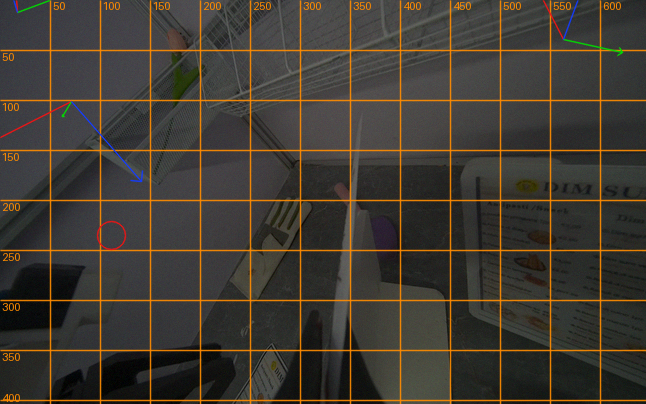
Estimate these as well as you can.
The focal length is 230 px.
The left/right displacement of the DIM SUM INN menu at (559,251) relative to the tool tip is 7.3 inches right.
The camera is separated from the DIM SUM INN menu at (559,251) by 7.1 inches.
